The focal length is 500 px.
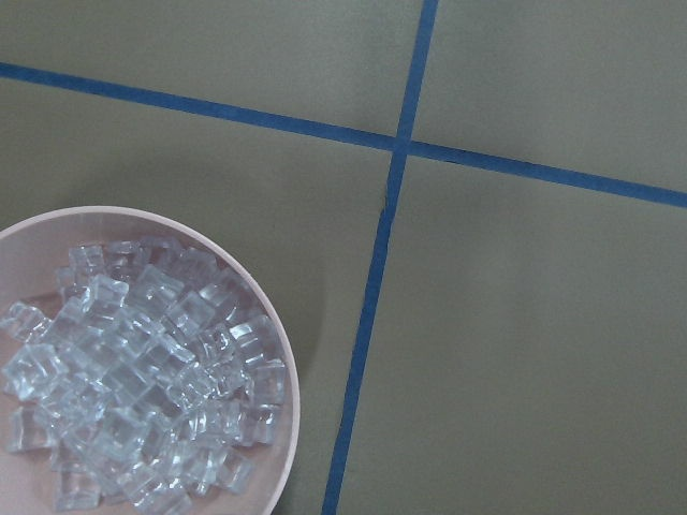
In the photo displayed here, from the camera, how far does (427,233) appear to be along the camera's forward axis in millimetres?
339

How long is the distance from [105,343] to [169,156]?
13.3 cm

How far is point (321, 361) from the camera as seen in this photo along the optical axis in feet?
1.12

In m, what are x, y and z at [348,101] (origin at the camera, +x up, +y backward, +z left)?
(0.105, -0.339, -0.002)

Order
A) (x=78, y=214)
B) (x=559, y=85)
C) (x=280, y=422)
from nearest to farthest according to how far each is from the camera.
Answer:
(x=78, y=214) → (x=280, y=422) → (x=559, y=85)

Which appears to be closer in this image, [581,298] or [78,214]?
[78,214]

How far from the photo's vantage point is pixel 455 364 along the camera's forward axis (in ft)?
1.11

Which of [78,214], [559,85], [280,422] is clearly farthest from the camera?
[559,85]

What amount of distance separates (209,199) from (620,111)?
28.6 centimetres

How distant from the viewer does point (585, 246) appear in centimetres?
33.7

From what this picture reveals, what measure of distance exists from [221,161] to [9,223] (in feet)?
0.51

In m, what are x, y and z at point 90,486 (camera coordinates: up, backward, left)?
(-0.139, -0.297, 0.153)

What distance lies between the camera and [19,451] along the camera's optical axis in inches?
11.61

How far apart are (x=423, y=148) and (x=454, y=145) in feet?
0.07

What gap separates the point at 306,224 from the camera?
1.115 ft

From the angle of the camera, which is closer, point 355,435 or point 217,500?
point 217,500

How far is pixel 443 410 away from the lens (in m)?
0.34

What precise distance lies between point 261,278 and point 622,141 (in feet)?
0.86

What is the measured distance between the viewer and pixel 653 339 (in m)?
0.34

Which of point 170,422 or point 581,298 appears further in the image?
point 581,298

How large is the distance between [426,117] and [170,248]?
188 millimetres

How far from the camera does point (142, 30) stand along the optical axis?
1.117 feet

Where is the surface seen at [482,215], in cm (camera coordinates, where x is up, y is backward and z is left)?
(2.8, -33.8, -9.4)
